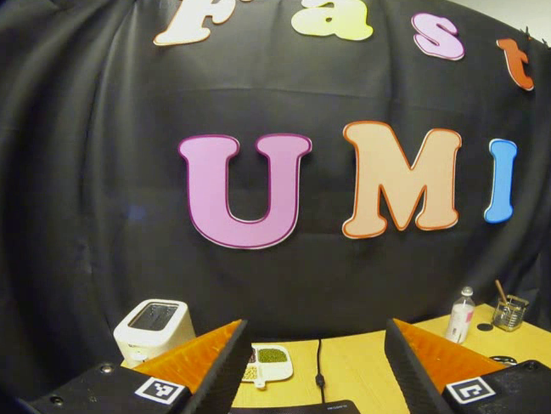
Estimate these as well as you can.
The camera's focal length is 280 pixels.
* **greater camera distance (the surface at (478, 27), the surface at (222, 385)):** The surface at (478, 27)
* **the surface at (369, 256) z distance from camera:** 0.634 meters
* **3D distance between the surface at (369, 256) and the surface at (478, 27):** 0.980 meters
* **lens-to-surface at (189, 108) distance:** 0.599 meters
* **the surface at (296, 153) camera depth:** 0.595 meters
